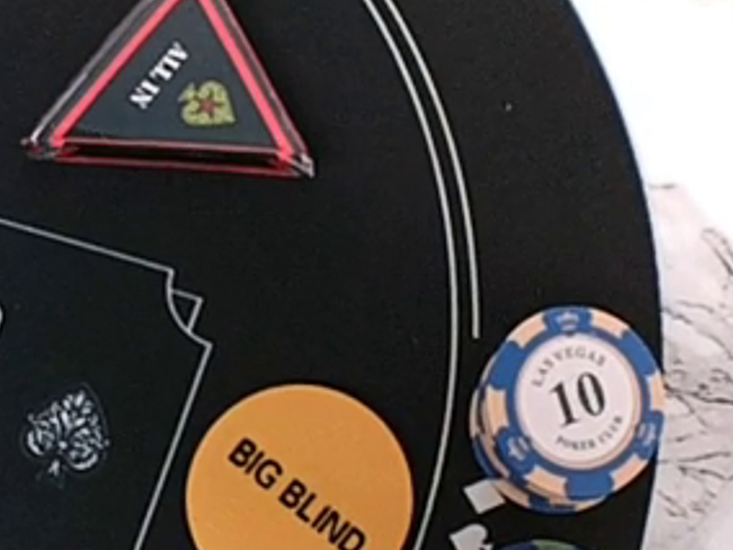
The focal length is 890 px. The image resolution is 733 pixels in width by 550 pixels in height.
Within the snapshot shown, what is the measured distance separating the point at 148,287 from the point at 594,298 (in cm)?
10.5

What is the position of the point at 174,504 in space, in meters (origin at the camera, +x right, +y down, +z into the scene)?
(-0.041, 0.050, 0.187)

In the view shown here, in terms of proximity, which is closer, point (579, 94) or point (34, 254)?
point (34, 254)

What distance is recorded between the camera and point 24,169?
8.16 inches

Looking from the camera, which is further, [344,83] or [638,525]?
[344,83]

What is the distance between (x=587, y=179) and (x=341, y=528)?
0.336ft

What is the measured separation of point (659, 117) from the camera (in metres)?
0.225

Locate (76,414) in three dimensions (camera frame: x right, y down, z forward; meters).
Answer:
(-0.065, 0.031, 0.191)

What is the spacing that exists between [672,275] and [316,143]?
3.65 inches

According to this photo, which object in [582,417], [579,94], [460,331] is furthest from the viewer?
[579,94]

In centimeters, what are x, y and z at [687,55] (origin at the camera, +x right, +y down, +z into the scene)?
(9.0, -6.0, 23.2)

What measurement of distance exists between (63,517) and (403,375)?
8.3 centimetres

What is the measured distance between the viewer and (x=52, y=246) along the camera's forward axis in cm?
20.2

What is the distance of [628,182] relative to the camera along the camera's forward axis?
21.7cm

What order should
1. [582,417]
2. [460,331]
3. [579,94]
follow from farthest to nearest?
[579,94] > [460,331] > [582,417]

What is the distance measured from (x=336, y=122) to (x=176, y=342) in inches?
2.59

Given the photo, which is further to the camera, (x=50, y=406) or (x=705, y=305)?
(x=705, y=305)

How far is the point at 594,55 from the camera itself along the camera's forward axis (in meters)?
0.227

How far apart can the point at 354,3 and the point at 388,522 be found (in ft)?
0.424

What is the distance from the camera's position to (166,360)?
19.6 centimetres

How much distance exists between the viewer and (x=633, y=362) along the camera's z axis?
0.186m

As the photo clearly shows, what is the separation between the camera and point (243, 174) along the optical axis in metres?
0.210

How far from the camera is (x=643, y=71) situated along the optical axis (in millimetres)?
229
